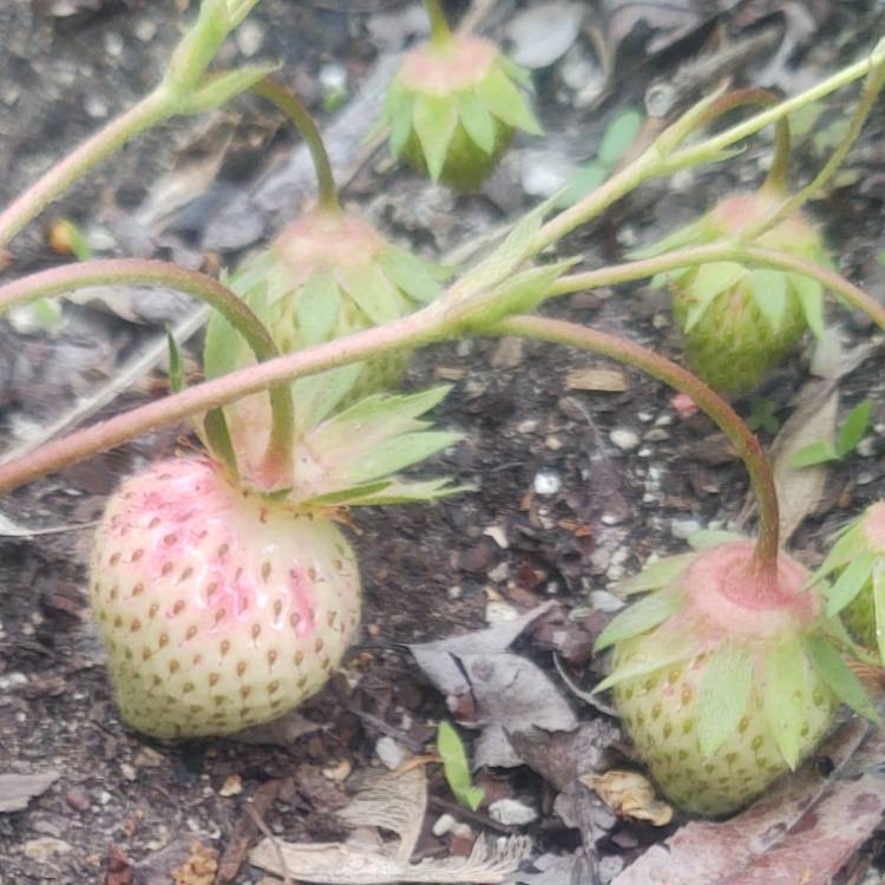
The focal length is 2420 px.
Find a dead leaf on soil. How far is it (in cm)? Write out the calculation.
Pixel: (496, 688)
Opposite edges: (448, 640), (548, 731)
Apparent span = sqrt((548 - 448)^2 + (731 - 640)^2) = 135 px
Actual span: about 1.5 cm
Distance from the camera = focal length * actual span / apparent span = 2420 * 1.5 / 135 = 26.9 cm
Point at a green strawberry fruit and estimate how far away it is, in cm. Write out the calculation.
Pixel: (743, 296)
Opposite edges: (729, 393), (762, 190)
Apparent span = sqrt((762 - 729)^2 + (393 - 190)^2) = 206 px
Actual span: about 2.4 cm
Distance from the camera = focal length * actual span / apparent span = 2420 * 2.4 / 206 = 28.2 cm
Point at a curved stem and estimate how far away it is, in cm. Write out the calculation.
Pixel: (686, 387)
Opposite edges: (513, 316), (778, 517)
Apparent span = sqrt((778 - 513)^2 + (517 - 316)^2) = 333 px
Actual span: about 3.2 cm
Distance from the camera = focal length * actual span / apparent span = 2420 * 3.2 / 333 = 23.3 cm
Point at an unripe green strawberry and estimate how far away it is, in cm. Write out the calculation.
Pixel: (217, 602)
Opposite edges: (116, 493), (307, 696)
Apparent span = sqrt((307 - 116)^2 + (696 - 493)^2) = 279 px
Actual span: about 2.7 cm
Distance from the camera = focal length * actual span / apparent span = 2420 * 2.7 / 279 = 23.4 cm
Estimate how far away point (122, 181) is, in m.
0.333
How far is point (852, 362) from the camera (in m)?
0.299
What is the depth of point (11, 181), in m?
0.326
